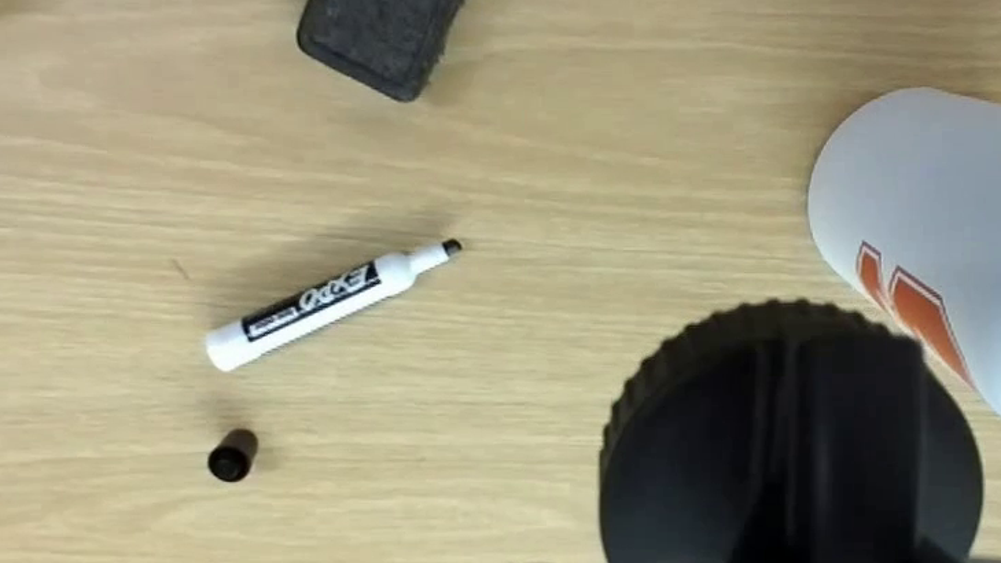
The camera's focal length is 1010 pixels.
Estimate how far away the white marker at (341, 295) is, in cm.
43.9
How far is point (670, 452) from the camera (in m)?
0.17
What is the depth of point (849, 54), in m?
0.43
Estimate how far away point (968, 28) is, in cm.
43.3
